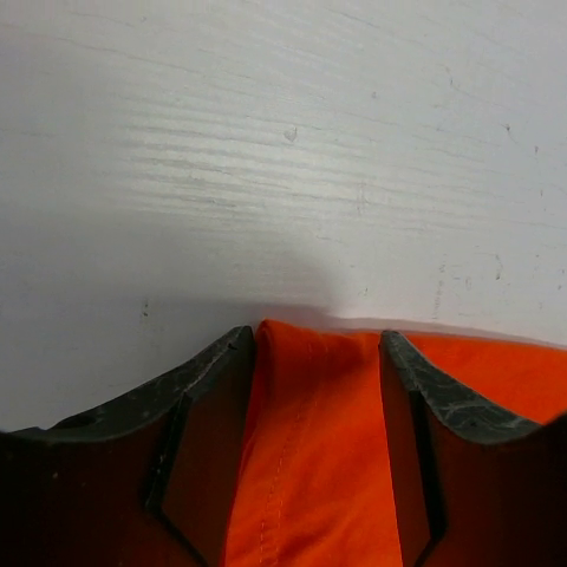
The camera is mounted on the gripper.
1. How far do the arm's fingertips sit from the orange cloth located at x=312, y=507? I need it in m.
0.070 metres
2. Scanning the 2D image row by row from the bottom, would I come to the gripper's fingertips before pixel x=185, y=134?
yes
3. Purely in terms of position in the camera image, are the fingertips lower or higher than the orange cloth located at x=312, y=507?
higher
